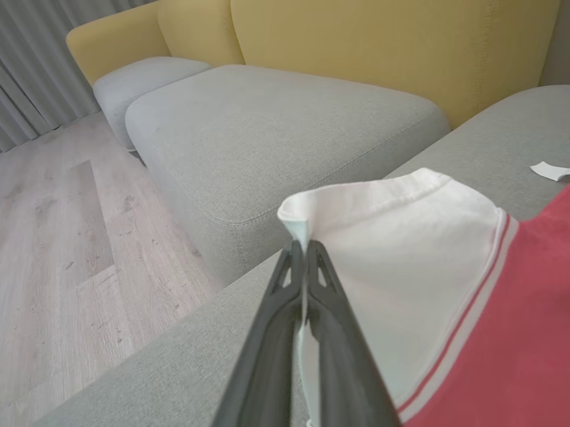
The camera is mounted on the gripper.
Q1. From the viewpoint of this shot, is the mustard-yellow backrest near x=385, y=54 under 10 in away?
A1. No.

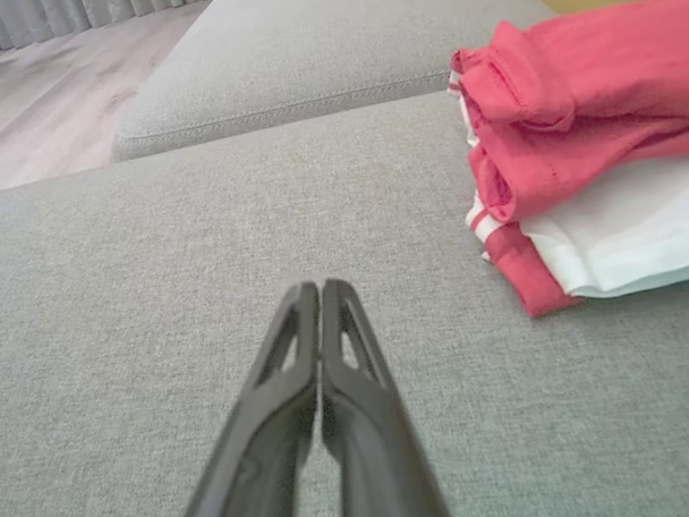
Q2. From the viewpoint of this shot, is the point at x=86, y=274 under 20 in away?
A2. Yes.

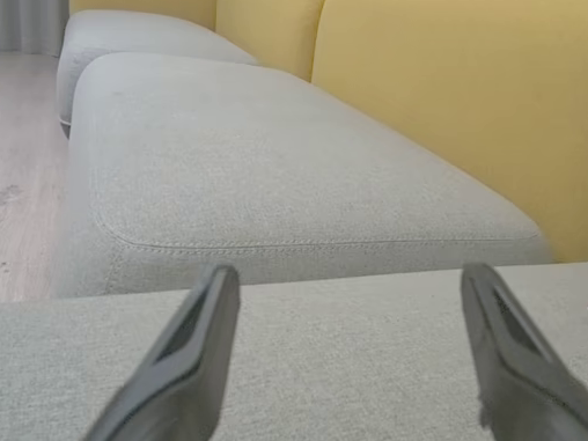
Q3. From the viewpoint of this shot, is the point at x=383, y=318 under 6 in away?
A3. No.

